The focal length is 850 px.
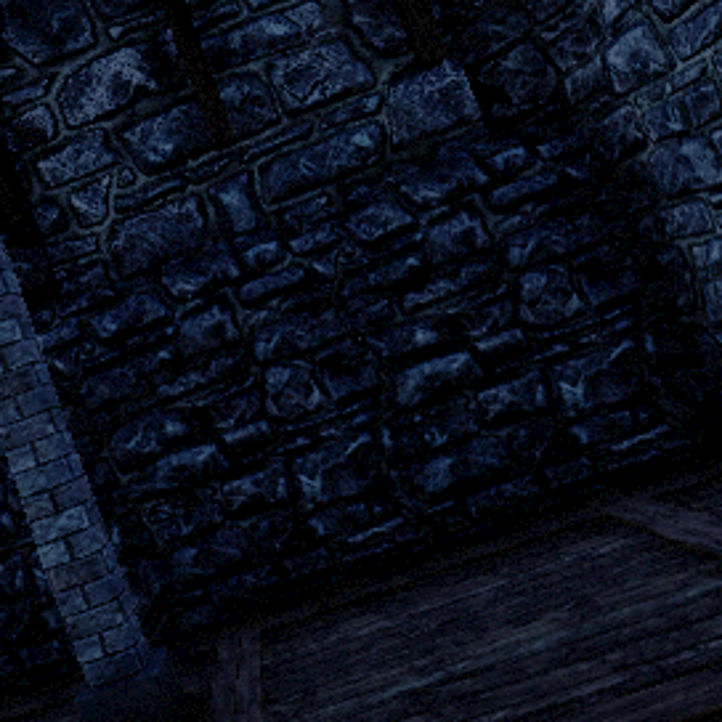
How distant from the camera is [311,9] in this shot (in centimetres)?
765

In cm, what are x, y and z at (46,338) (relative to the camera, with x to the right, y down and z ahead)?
(-277, -20, 704)

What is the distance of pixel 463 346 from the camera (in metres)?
7.37

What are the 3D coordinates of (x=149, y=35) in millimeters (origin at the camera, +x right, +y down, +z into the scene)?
(-1938, -2939, 7467)

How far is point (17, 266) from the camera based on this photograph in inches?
290

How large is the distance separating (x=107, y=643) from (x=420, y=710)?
6.20ft

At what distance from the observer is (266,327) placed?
7.15 m

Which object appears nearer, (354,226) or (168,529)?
(168,529)

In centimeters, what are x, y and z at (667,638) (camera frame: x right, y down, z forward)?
(137, 130, 437)

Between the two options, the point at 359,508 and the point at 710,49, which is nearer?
the point at 710,49

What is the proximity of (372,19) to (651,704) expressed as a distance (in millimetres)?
6035

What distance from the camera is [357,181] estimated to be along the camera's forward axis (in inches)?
302

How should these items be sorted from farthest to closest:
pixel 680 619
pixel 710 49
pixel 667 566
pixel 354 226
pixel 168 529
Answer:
pixel 354 226 > pixel 168 529 > pixel 710 49 > pixel 667 566 > pixel 680 619

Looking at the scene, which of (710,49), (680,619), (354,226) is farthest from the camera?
(354,226)

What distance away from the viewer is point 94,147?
7381 millimetres

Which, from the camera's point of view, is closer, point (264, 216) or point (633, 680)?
point (633, 680)

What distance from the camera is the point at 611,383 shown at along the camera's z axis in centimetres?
735

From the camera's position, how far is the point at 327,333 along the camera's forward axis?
7.23 m

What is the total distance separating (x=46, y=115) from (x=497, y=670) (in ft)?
19.3

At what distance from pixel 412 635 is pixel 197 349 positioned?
300 cm

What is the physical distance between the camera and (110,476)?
6896mm

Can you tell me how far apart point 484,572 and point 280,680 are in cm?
173

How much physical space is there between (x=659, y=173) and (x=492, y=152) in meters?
1.31
